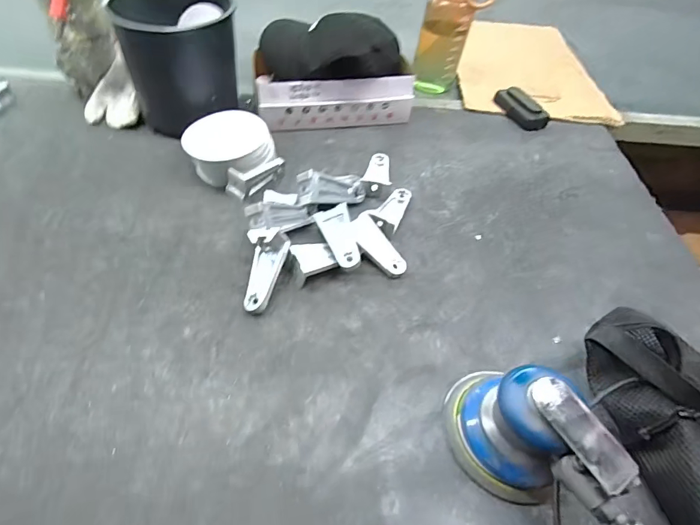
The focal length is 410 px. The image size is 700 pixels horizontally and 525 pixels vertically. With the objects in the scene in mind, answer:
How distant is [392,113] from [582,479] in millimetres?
582

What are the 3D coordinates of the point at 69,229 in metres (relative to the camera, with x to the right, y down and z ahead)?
(-0.365, -0.043, 0.502)

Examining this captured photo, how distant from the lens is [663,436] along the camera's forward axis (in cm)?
39.4

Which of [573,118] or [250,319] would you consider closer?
[250,319]

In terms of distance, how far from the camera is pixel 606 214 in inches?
25.37

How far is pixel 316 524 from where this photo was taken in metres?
0.344

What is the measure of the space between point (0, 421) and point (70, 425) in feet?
0.208

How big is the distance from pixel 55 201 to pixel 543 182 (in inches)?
28.38

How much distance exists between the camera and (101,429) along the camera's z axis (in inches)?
14.18

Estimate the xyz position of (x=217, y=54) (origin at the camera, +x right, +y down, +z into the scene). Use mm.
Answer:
(-200, -312, 602)

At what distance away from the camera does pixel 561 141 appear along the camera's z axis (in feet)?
2.490

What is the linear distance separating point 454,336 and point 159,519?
33.9 centimetres

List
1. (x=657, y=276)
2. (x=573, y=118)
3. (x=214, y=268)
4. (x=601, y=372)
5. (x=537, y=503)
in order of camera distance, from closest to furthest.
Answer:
(x=537, y=503), (x=601, y=372), (x=214, y=268), (x=657, y=276), (x=573, y=118)

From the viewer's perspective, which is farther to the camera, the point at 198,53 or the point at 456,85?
the point at 456,85

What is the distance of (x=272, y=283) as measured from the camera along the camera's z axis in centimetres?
47.3

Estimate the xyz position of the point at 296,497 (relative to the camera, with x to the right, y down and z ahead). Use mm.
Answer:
(-47, 203, 353)

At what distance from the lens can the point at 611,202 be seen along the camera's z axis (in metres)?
0.662

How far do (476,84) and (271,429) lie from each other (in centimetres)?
79.0

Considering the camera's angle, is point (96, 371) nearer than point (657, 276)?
Yes

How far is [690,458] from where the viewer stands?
1.246 feet

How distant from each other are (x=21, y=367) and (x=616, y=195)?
81.3cm

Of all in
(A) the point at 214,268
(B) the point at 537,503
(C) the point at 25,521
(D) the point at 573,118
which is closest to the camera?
(C) the point at 25,521

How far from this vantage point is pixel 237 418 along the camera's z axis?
38.9 cm
